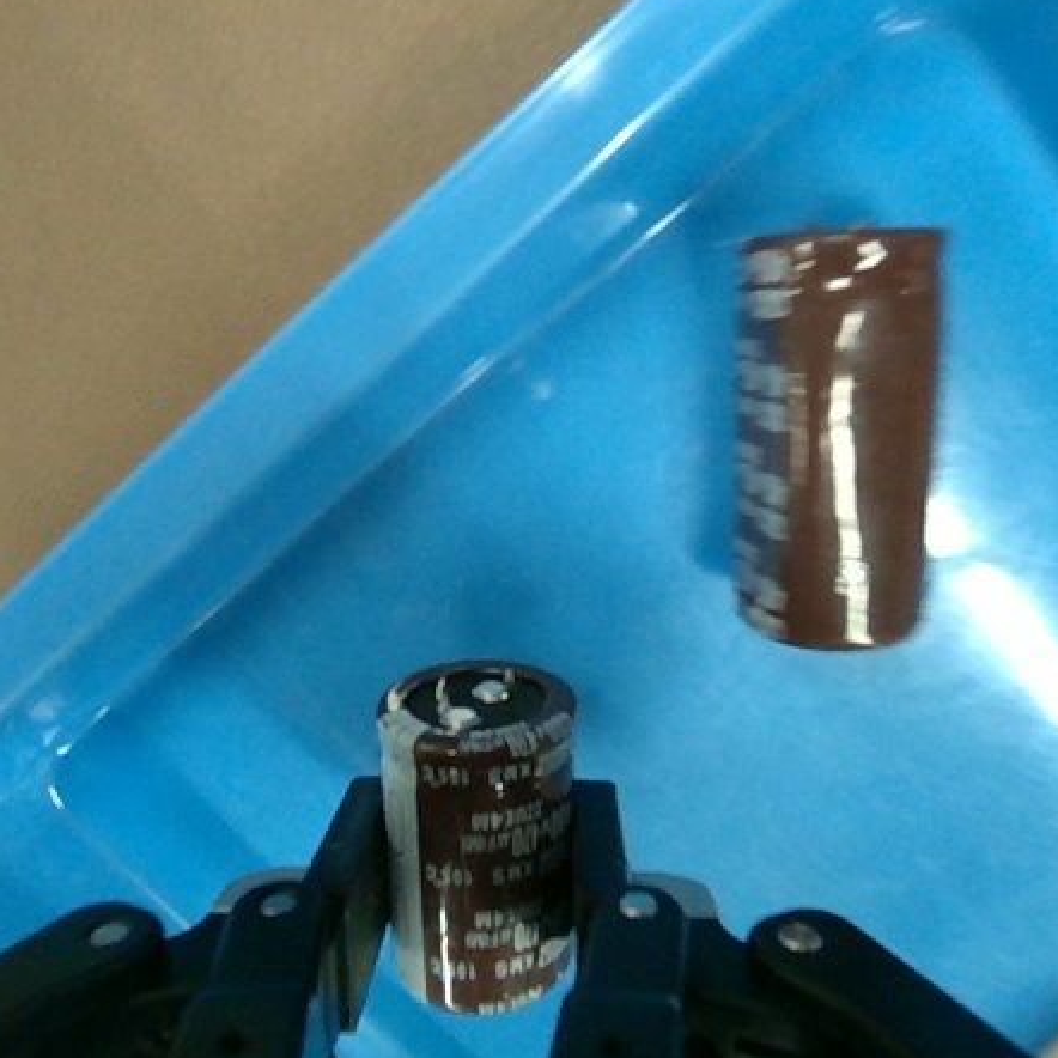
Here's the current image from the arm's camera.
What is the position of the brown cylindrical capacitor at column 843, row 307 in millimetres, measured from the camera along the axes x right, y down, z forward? (41, -28, 124)
